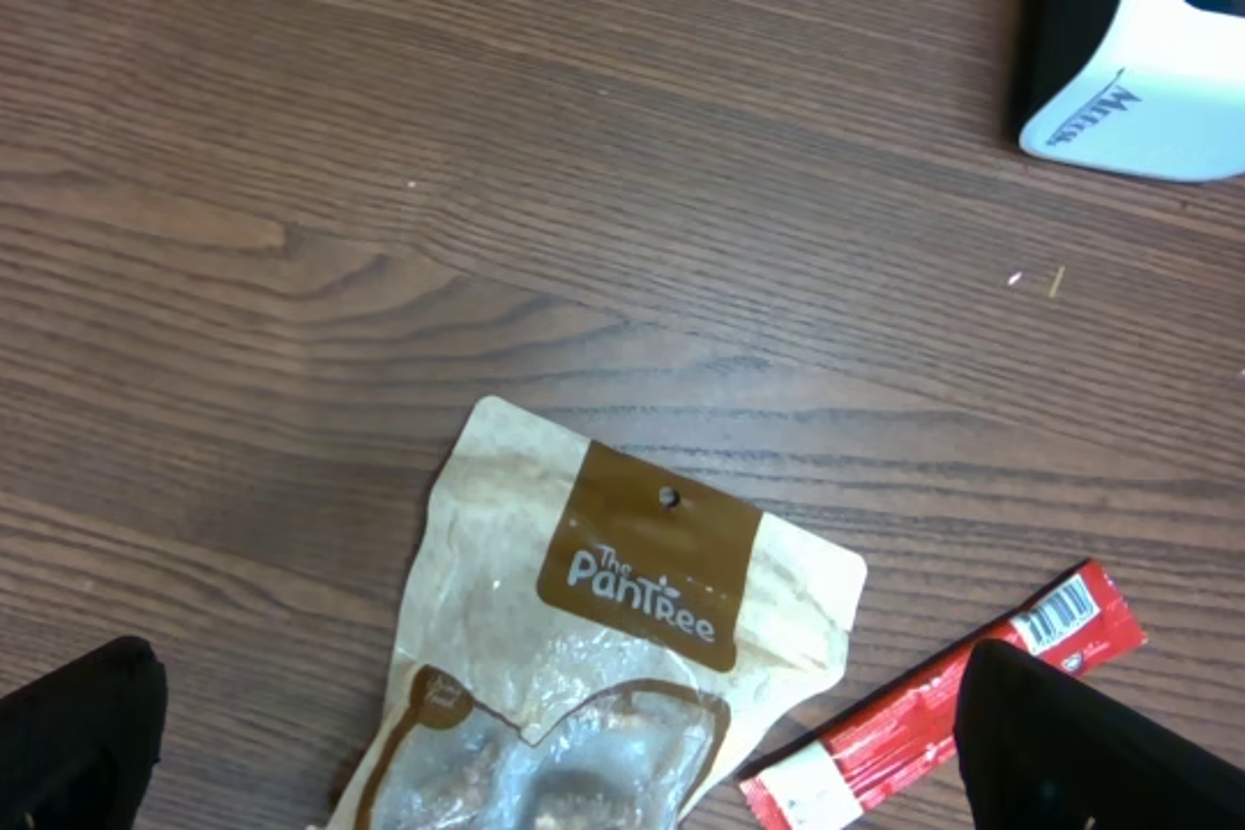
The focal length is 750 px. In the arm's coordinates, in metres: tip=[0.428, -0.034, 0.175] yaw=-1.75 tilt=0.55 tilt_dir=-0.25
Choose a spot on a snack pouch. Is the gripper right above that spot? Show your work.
Snack pouch: at (628, 612)
Where the gripper would land: (528, 561)
Offset right in the picture ≈ 0.032 m
Offset up in the picture ≈ -0.015 m
Picture right, in the arm's axes = (cos(yaw), sin(yaw)) = (cos(-1.75), sin(-1.75)) = (-0.178, -0.984)
Picture up, in the arm's axes = (-sin(yaw), cos(yaw)) = (0.984, -0.178)
Move = offset right × picture right + offset up × picture up = 0.032 × (-0.178, -0.984) + (-0.015) × (0.984, -0.178) = (-0.020, -0.029) m
Target = tip + move = (0.428, -0.034) + (-0.020, -0.029) = (0.408, -0.063) m
Length of the move = √((-0.020)² + (-0.029)²) = 0.035 m
Lined up (within 0.02 m)? 0.035 ≥ 0.02, so no
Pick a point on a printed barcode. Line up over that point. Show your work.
Printed barcode: at (1064, 612)
Where the gripper would land: (528, 561)
Offset right in the picture ≈ 0.198 m
Offset up in the picture ≈ -0.020 m
Picture right, in the arm's axes = (cos(yaw), sin(yaw)) = (cos(-1.75), sin(-1.75)) = (-0.178, -0.984)
Picture up, in the arm's axes = (-sin(yaw), cos(yaw)) = (0.984, -0.178)
Move = offset right × picture right + offset up × picture up = 0.198 × (-0.178, -0.984) + (-0.020) × (0.984, -0.178) = (-0.055, -0.191) m
Target = tip + move = (0.428, -0.034) + (-0.055, -0.191) = (0.373, -0.225) m
Length of the move = √((-0.055)² + (-0.191)²) = 0.199 m
Lined up before moving (within 0.02 m)? 0.199 ≥ 0.02, so no
